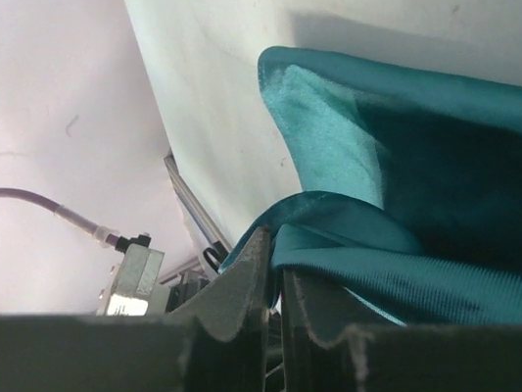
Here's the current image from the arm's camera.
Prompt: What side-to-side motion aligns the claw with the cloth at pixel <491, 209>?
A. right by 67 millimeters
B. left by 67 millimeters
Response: A

